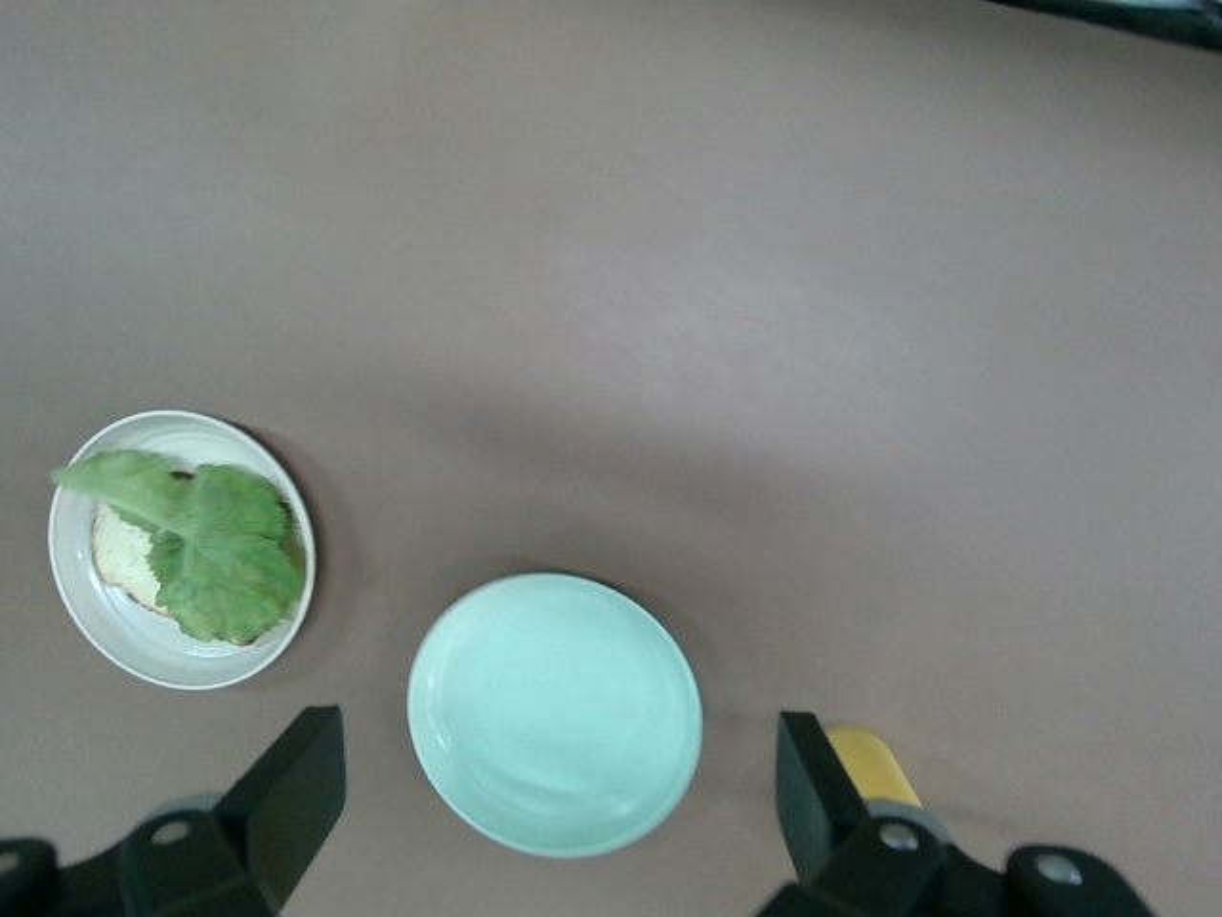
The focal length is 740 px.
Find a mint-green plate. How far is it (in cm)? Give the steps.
Location: (554, 702)
Edge pixels: (448, 609), (659, 820)
Apparent size = √((659 − 448)² + (820 − 609)²) = 298 px
Physical size ≈ 20.0 cm
Depth = focal length × physical size ÷ apparent size = 740 × 20.0 ÷ 298 = 49.7 cm
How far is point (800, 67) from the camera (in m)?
0.454
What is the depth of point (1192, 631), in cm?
46.3
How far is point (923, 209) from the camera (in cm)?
45.5
